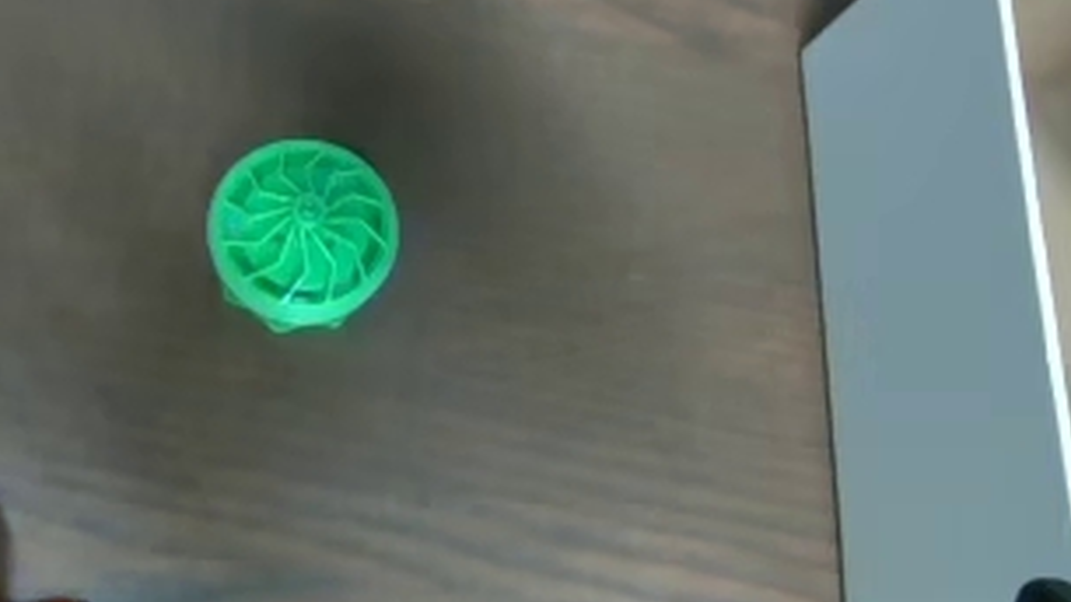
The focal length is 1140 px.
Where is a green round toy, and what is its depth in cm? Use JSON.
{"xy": [302, 222], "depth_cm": 30.5}
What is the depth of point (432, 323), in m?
0.335
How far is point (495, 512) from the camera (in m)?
0.322
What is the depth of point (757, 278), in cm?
36.1
